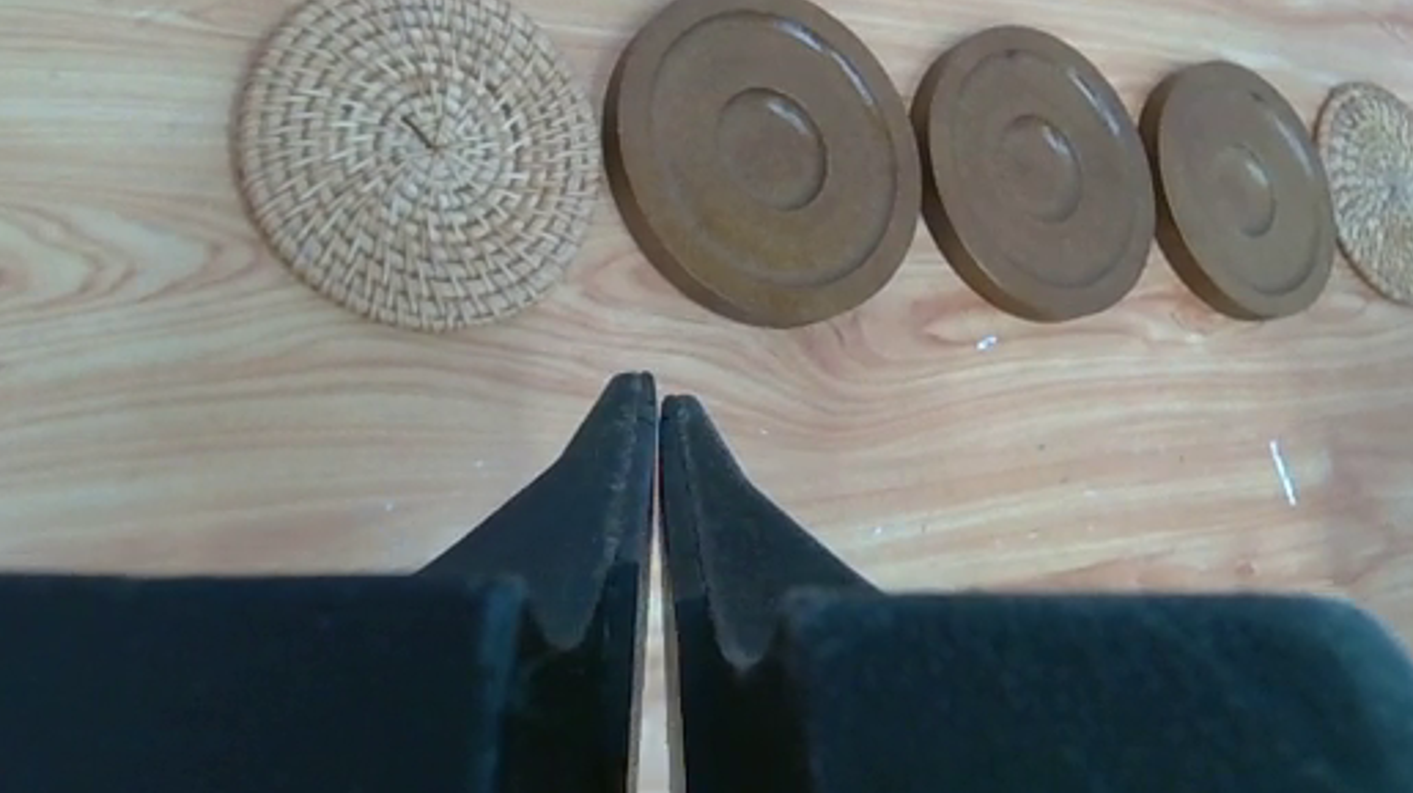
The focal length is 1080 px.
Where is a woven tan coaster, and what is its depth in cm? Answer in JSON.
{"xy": [412, 130], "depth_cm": 28.5}
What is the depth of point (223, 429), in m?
0.25
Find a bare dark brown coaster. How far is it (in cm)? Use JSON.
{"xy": [1249, 234], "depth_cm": 43.2}
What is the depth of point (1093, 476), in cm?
37.5
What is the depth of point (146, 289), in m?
0.25
